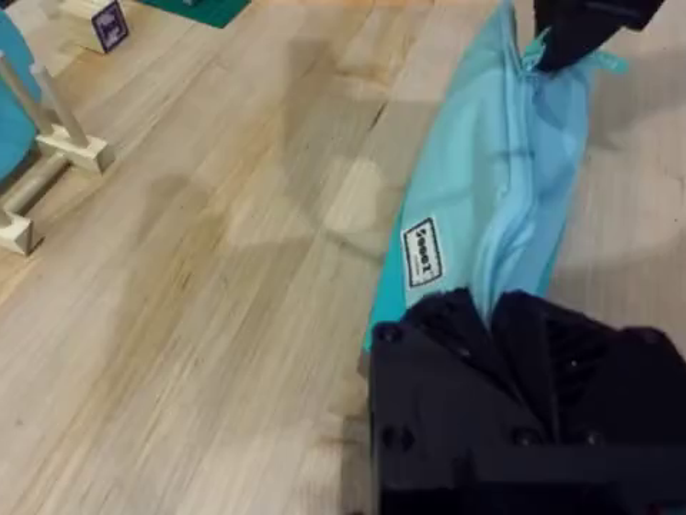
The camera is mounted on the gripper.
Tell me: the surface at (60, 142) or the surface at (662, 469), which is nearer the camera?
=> the surface at (662, 469)
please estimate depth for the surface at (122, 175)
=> 13.1 in
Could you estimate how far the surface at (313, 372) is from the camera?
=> 10.4 in
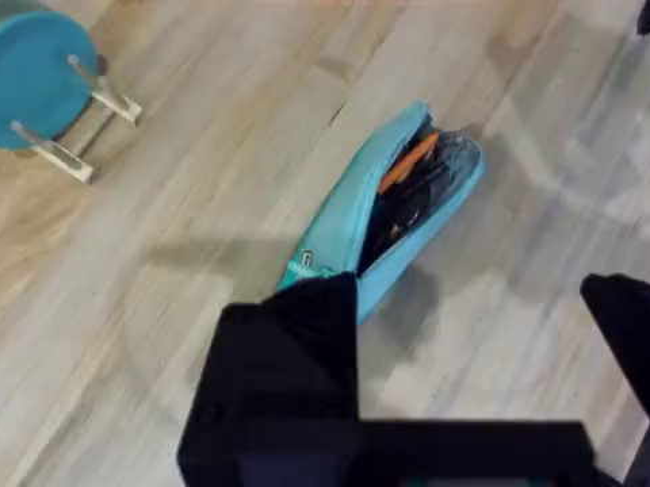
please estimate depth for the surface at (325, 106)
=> 19.2 in
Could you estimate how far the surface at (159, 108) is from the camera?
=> 18.5 in
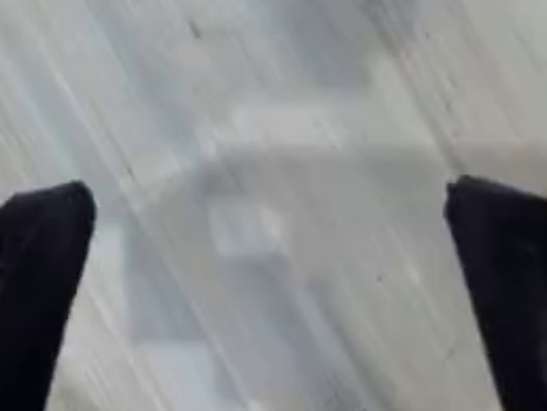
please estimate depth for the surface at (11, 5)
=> 14.6 in
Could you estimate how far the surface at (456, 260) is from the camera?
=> 15.2 in
